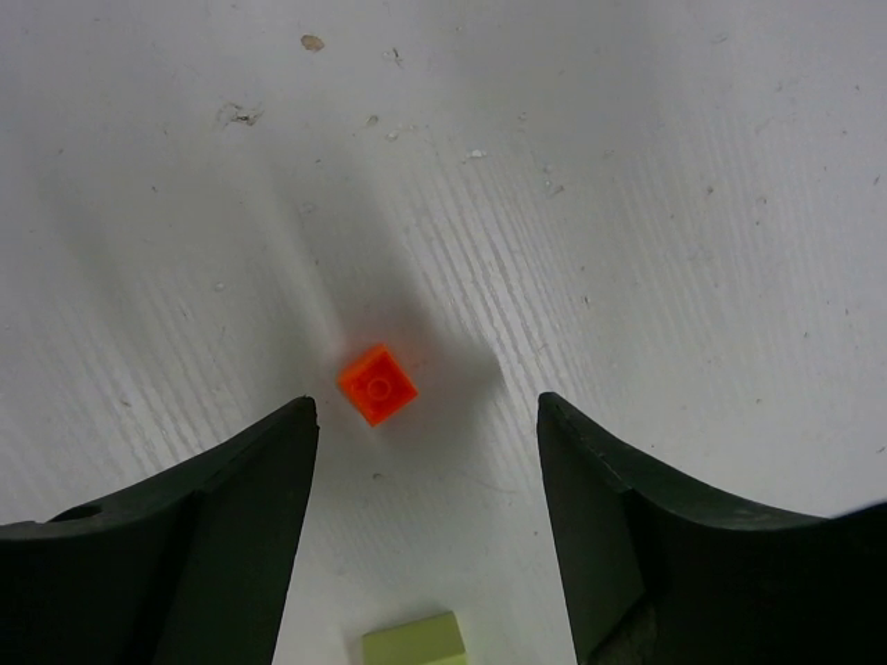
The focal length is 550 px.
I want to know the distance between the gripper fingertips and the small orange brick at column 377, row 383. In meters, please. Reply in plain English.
Looks like 0.015 m.

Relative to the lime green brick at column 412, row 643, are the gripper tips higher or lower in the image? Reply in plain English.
The gripper tips are higher in the image.

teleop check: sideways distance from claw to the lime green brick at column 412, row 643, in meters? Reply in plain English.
0.006 m to the left, approximately.

